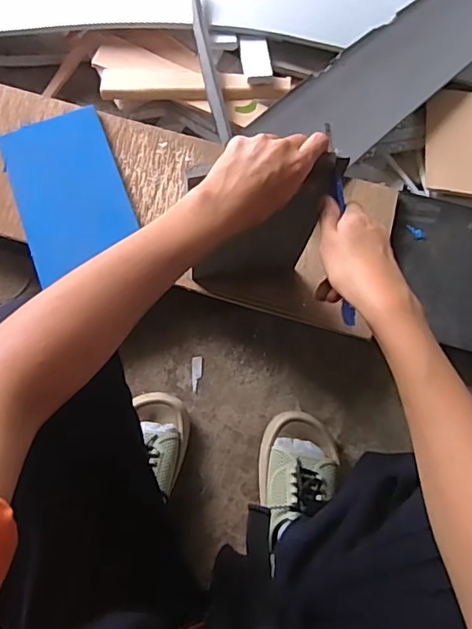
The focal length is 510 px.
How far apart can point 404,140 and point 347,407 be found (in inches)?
16.52

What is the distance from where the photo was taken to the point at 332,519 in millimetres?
542

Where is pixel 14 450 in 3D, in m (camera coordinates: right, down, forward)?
(-0.118, 0.071, 0.269)

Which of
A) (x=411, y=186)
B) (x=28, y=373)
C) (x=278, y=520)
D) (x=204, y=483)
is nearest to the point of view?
(x=28, y=373)

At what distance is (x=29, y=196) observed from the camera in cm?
68.7

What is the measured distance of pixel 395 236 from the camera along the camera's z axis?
0.743 meters

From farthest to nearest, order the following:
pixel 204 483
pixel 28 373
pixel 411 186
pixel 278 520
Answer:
pixel 411 186
pixel 204 483
pixel 278 520
pixel 28 373

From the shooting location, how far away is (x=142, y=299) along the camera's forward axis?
0.346 metres

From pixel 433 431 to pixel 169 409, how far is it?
0.415 metres

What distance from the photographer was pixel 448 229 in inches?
29.78

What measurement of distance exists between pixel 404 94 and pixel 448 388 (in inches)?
22.95

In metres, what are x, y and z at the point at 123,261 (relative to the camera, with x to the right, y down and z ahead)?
(-0.075, -0.035, 0.332)

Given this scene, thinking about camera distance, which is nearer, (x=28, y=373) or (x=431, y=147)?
(x=28, y=373)

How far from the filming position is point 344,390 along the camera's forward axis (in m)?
0.752

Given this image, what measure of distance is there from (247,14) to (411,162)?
34.5 cm

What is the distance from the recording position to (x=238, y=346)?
0.755 metres

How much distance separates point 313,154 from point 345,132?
0.361m

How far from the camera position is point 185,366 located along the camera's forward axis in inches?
28.98

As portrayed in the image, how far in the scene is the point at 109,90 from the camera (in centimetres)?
74.0

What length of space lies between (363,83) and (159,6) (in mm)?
332

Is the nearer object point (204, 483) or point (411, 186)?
point (204, 483)

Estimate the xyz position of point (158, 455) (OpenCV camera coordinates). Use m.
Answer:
(-0.100, 0.173, 0.651)

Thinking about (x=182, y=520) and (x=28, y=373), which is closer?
(x=28, y=373)
